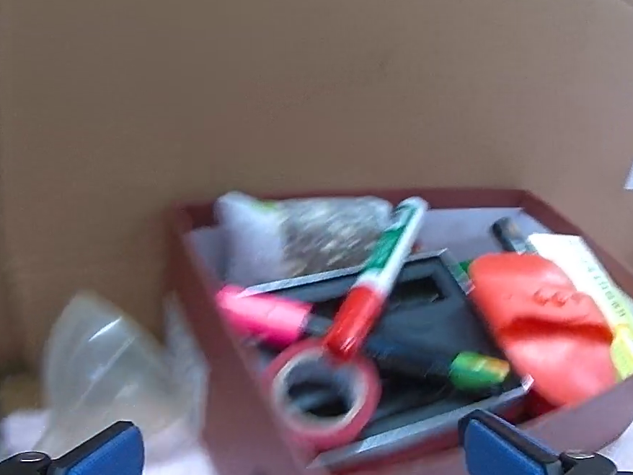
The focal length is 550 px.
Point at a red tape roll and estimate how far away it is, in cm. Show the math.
Pixel: (355, 380)
Opposite edges: (300, 341), (353, 440)
Apparent span = √((353 − 300)² + (440 − 341)²) = 112 px
Physical span ≈ 4.8 cm
Depth = focal length × physical span / apparent span = 550 × 4.8 / 112 = 23.6 cm
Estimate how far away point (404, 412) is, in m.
0.230
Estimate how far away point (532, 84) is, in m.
0.345
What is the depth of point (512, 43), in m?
0.316
